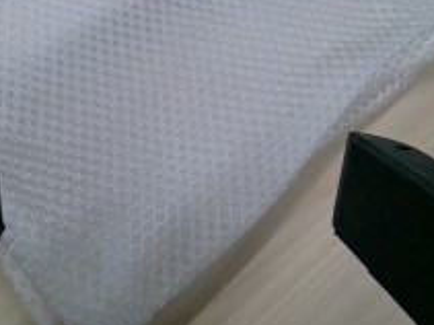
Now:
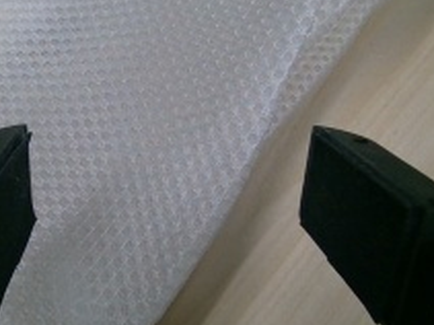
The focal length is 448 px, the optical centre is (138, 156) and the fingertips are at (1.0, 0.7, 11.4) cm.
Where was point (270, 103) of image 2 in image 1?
[326, 124]
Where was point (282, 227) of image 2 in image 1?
[314, 235]
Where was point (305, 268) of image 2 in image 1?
[333, 274]
